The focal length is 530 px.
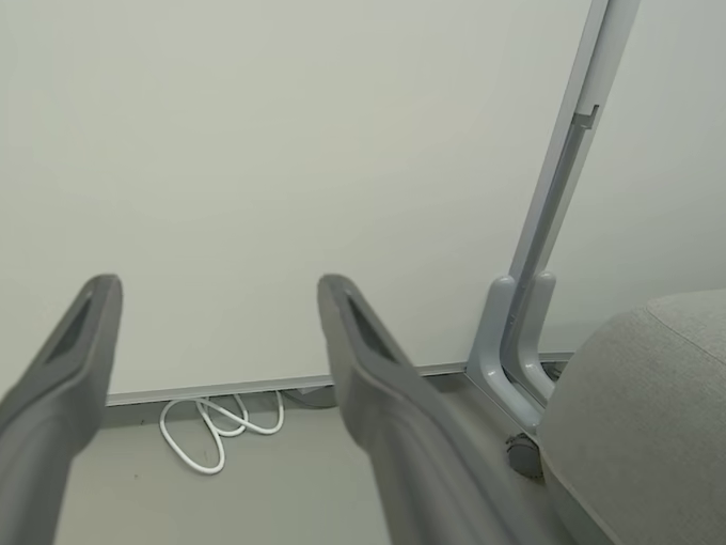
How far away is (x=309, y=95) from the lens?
0.613 metres

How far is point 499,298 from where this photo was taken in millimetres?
889

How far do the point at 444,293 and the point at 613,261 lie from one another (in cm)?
31.1

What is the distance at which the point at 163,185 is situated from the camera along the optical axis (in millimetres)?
585

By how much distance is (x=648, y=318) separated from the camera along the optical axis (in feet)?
2.061

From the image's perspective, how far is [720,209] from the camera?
1.005 meters

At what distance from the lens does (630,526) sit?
59.2 centimetres

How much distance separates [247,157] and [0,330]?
1.248ft

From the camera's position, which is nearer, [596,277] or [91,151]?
[91,151]

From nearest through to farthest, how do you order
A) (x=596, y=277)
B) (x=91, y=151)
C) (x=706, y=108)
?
1. (x=91, y=151)
2. (x=706, y=108)
3. (x=596, y=277)

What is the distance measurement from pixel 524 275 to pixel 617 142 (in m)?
0.231

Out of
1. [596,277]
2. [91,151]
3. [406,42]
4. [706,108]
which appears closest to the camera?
[91,151]

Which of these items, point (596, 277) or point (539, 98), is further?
point (596, 277)

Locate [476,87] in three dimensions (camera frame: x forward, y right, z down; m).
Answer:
(0.702, 0.140, -0.234)

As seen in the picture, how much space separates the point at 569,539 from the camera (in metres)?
0.750

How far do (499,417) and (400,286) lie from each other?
1.023 ft

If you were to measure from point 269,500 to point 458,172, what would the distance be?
0.506m

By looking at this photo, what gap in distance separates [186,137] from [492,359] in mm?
619

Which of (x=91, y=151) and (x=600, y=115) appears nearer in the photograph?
(x=91, y=151)

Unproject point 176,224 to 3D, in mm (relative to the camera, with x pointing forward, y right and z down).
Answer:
(614, -227, -58)

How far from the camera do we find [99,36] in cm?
48.7

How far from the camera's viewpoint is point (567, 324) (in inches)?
39.56

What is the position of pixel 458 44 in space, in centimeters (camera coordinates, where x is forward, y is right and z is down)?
(66.5, 11.3, -27.6)
